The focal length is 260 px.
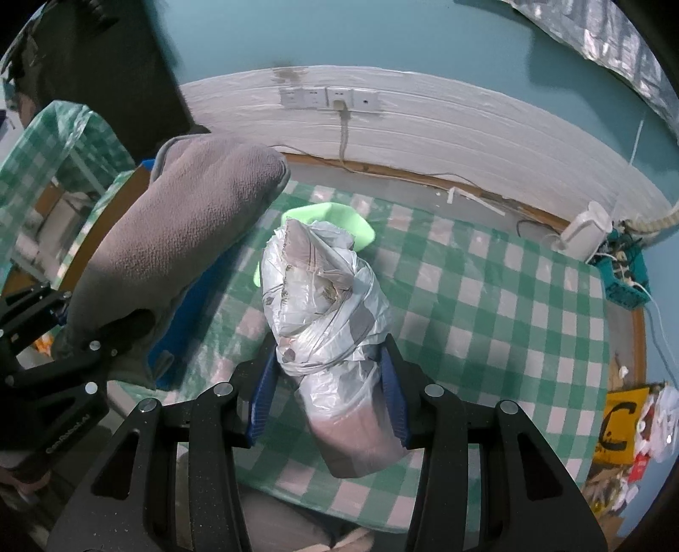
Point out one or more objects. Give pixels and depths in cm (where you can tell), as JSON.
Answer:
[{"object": "green cloth", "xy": [335, 216]}, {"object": "white kettle", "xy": [587, 231]}, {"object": "green checked table", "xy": [487, 314], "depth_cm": 28.3}, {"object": "white plastic bag", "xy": [322, 306], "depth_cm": 9.5}, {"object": "teal basket", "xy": [624, 276]}]

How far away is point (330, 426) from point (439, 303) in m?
0.253

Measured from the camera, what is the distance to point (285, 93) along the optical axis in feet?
2.363

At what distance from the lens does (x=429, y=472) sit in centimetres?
4.3

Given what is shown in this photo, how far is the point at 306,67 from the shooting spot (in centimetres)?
61.7

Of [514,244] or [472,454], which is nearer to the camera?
[472,454]

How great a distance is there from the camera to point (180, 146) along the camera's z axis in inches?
6.37

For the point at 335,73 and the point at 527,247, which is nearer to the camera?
the point at 527,247

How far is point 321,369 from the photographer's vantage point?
90mm

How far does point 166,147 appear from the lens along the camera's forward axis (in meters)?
0.161

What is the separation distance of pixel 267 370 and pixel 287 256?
0.143 ft

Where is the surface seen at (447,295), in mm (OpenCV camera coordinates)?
(148, 26, 301)

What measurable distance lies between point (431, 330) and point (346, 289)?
229mm

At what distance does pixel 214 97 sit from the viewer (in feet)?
2.595

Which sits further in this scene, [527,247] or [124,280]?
[527,247]

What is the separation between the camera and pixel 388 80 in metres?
0.582

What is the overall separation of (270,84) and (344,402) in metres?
0.943

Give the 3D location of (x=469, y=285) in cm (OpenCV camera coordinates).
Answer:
(18.1, 1.4, 30.1)
